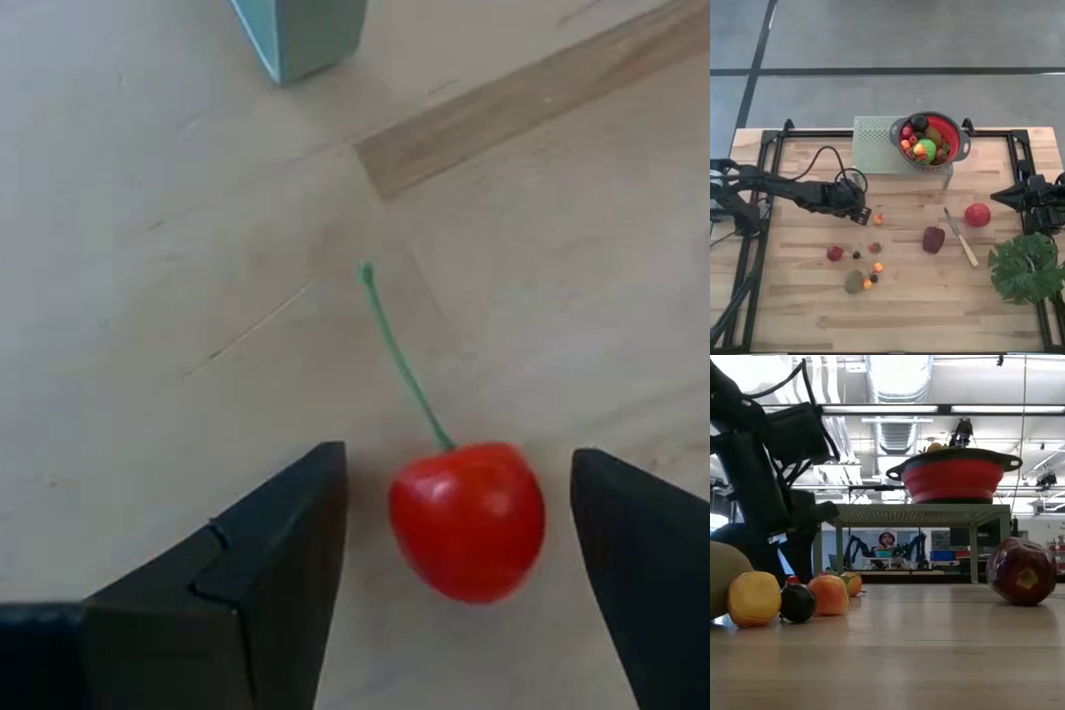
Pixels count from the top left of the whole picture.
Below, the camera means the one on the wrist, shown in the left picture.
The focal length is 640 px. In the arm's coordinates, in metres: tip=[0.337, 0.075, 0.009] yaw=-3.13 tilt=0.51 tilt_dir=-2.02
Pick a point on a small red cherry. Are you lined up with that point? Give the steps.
Small red cherry: at (468, 517)
Spot straight below the gripper: (460, 471)
Error right in the image ≈ -0.004 m
Error up in the image ≈ -0.006 m
Image right, in the arm's axes = (cos(yaw), sin(yaw)) = (cos(-3.13), sin(-3.13)) = (-1.000, -0.012)
Image up, in the arm's axes = (-sin(yaw), cos(yaw)) = (0.012, -1.000)
Move = error right × image right + error up × image up = -0.004 × (-1.000, -0.012) + (-0.006) × (0.012, -1.000) = (0.004, 0.006) m
New position = tip + move = (0.337, 0.075) + (0.004, 0.006) = (0.341, 0.081) m
Length of the move = √(0.004² + 0.006²) = 0.007 m
Lined up (within 0.02 m)? 0.007 < 0.02, so yes
